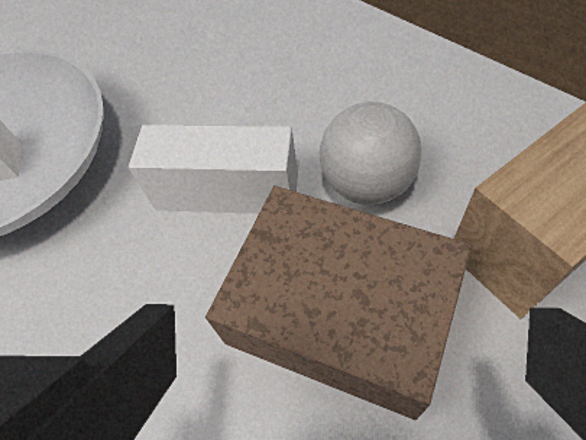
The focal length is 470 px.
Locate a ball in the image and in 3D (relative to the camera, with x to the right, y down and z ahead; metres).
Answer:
(371, 152), at (0.039, -0.034, 0.235)

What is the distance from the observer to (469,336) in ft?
0.765

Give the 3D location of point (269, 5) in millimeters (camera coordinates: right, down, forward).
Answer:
(-18, -175, 387)

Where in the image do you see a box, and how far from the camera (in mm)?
[343,298], 205 mm

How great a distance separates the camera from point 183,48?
368mm

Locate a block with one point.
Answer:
[213, 167]

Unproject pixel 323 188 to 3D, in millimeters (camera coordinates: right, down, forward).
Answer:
(19, -19, 288)

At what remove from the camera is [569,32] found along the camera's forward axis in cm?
154.3

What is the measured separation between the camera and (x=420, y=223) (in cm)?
26.9

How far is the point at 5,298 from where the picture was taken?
26.9 cm

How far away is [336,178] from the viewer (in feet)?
0.819

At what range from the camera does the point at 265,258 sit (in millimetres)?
218

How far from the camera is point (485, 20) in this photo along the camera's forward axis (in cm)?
160.9
